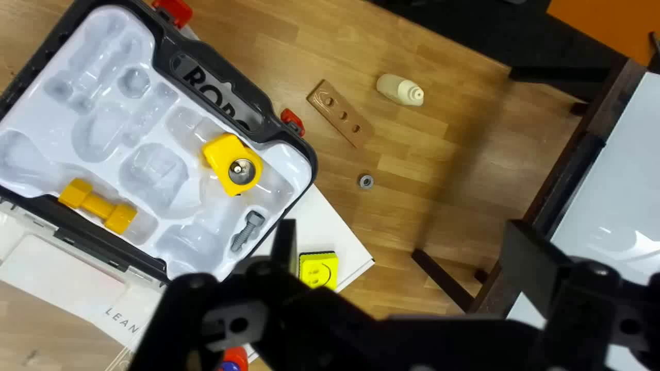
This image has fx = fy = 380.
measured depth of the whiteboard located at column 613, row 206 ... 0.483 m.
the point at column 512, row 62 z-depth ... 0.627 m.
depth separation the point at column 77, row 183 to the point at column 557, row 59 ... 0.654 m.
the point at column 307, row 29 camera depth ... 0.533 m.
